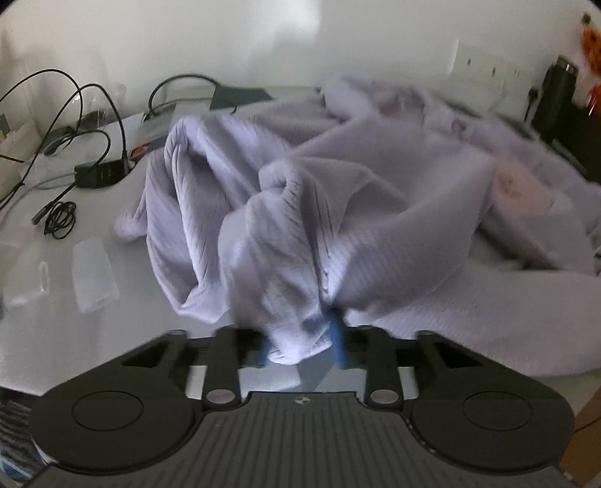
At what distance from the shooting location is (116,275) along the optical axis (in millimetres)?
185

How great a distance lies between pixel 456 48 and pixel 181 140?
554 millimetres

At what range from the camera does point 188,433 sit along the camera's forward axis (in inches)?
1.76

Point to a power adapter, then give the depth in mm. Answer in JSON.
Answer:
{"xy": [101, 175], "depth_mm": 263}

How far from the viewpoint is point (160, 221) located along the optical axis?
15.4cm

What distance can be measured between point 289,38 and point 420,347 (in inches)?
18.96

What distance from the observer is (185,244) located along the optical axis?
0.498 feet

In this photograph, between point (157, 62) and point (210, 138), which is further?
point (157, 62)

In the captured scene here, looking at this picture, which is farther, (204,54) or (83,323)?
(204,54)

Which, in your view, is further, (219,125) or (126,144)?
(126,144)

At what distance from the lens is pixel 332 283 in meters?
0.124

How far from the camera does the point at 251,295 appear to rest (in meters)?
0.115

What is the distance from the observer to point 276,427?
0.049 metres

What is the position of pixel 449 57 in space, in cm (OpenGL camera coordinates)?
(29.4, 38.3, -40.9)

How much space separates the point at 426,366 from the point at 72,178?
1.363 feet

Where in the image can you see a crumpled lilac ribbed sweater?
(376,210)

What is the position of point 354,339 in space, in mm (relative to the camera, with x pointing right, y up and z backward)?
(19, -33, -98)

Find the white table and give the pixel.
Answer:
(56, 338)

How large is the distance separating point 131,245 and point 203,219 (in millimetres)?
102

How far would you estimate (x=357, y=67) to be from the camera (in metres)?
0.429
